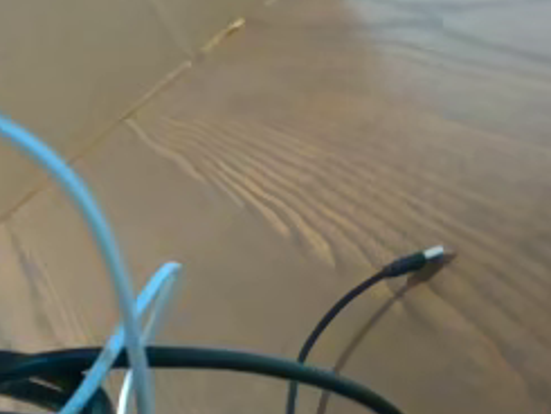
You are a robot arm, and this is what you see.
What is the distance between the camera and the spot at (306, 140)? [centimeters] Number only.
64.6
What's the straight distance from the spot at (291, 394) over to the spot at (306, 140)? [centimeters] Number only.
27.7
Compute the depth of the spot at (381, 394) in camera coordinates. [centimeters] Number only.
39.4
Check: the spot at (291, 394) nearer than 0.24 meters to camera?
no
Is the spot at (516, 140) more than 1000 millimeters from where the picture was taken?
no
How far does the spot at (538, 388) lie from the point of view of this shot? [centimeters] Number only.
35.7
